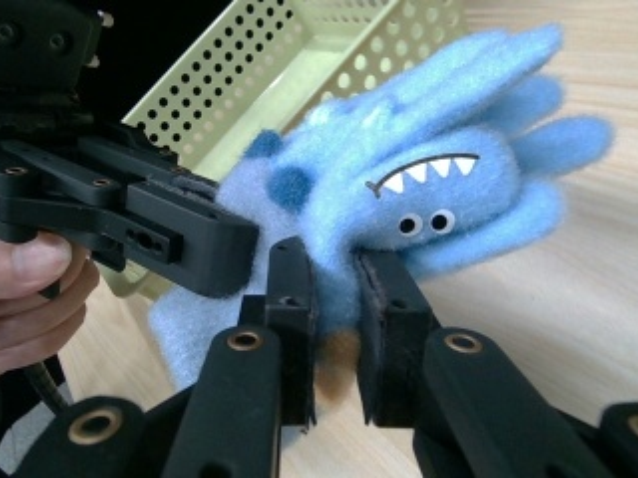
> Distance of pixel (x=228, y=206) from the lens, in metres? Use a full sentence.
The distance between the lens and pixel (x=228, y=206) is 0.118 metres.
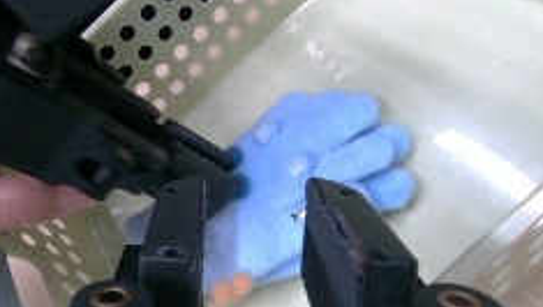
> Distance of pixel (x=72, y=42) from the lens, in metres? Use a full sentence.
The distance between the lens and pixel (x=72, y=42) is 0.208 metres.
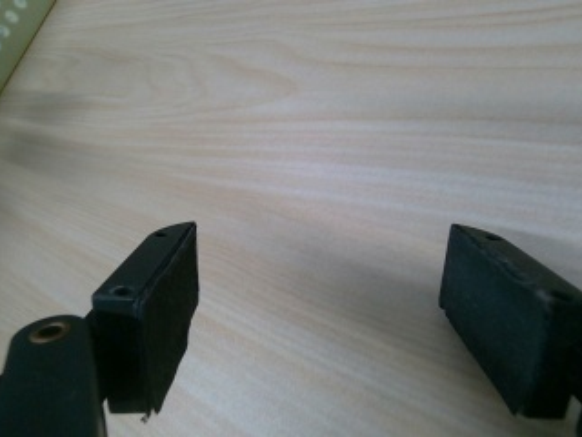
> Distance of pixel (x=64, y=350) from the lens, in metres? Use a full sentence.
The distance between the lens and pixel (x=64, y=350) is 0.060 metres.
